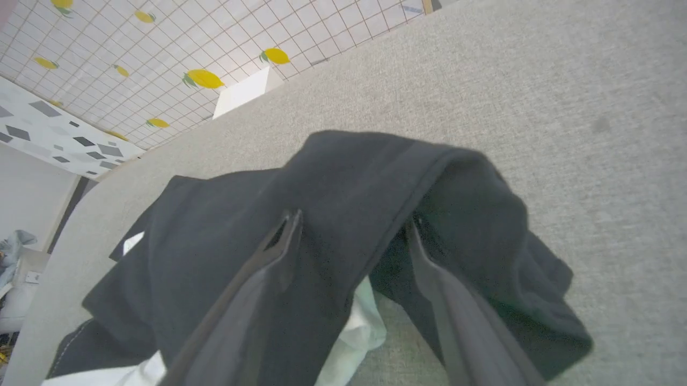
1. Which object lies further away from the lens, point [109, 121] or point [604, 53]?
Point [109, 121].
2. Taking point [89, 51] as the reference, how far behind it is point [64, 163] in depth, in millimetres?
Around 506 millimetres.
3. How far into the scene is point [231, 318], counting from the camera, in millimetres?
Around 64 millimetres.
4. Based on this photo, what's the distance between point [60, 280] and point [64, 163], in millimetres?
Around 1351 millimetres.
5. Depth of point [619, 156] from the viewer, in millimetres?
Around 112 millimetres.
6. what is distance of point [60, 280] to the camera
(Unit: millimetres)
Around 362 millimetres.
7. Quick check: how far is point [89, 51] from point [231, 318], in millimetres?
Around 1096 millimetres.
